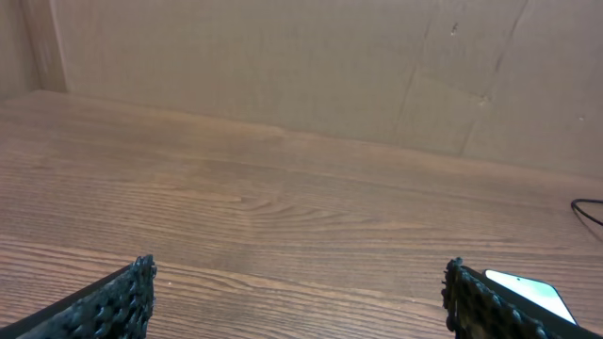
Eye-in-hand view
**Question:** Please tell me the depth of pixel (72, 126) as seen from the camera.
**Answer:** 20.1 inches.

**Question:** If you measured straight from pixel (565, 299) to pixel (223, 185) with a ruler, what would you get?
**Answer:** 16.7 inches.

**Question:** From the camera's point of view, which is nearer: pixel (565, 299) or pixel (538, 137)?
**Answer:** Pixel (565, 299).

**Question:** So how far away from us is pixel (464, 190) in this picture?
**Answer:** 20.0 inches.

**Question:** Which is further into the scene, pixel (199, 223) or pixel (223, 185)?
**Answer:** Pixel (223, 185).

